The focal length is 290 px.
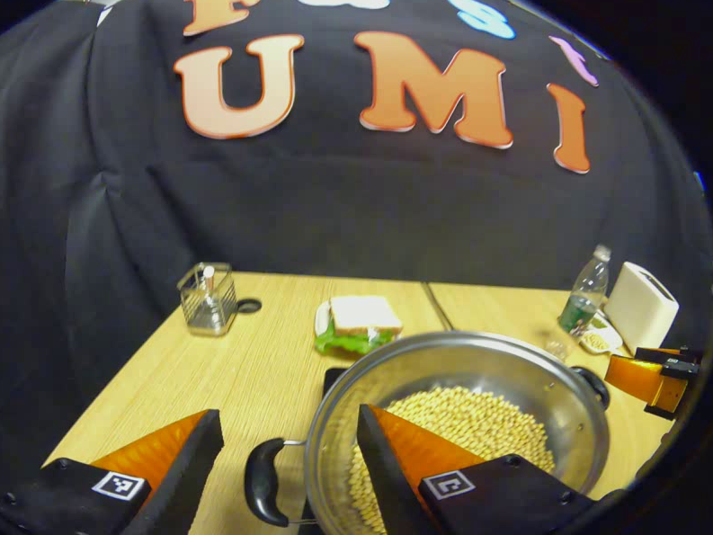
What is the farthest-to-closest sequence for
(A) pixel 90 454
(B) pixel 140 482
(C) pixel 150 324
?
1. (C) pixel 150 324
2. (A) pixel 90 454
3. (B) pixel 140 482

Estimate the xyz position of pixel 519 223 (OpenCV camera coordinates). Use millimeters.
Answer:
(433, -132, 656)

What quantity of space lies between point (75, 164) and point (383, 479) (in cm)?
79.1

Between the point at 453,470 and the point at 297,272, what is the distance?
66.5cm

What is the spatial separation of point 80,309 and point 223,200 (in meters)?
0.449

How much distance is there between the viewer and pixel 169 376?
13.00 inches

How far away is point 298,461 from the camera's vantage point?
243mm

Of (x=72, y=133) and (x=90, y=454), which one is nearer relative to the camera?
(x=90, y=454)

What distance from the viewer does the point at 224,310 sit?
1.424 ft

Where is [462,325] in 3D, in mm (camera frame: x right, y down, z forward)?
(212, 120, 526)

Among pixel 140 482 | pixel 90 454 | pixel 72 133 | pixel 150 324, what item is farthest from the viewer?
pixel 150 324

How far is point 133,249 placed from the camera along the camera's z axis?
55.7 cm

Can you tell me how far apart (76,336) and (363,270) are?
2.319ft

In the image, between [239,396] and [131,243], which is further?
[131,243]

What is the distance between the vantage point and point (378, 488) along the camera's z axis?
0.085m

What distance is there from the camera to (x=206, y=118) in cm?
50.5

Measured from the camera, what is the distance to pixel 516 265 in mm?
706

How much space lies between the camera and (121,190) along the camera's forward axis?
50.2 centimetres

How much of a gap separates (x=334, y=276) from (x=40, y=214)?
2.347 feet

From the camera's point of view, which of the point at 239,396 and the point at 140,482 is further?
the point at 239,396

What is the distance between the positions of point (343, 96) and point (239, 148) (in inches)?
10.38

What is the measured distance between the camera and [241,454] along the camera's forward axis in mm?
240

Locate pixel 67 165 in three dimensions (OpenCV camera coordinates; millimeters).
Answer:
(-608, -288, 353)
